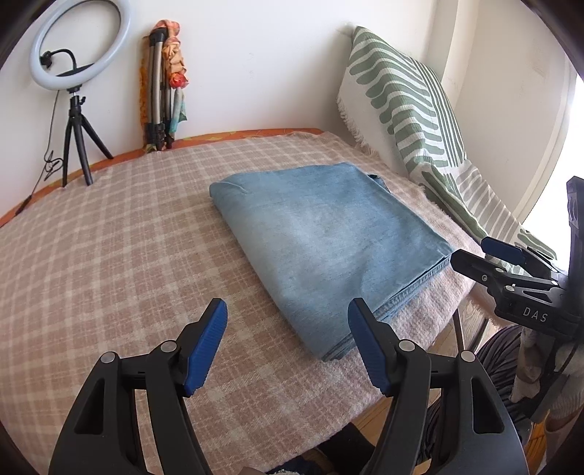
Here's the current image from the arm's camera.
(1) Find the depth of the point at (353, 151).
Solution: 57.1 cm.
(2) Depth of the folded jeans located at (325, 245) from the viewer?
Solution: 23.2 cm.
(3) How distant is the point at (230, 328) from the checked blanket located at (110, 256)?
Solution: 18.2 cm.
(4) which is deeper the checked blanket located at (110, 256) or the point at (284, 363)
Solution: The checked blanket located at (110, 256).
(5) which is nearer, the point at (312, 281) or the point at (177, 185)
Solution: The point at (312, 281).
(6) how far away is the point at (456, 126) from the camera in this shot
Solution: 69.0 cm.
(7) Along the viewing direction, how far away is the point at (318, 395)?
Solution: 15.5 cm.
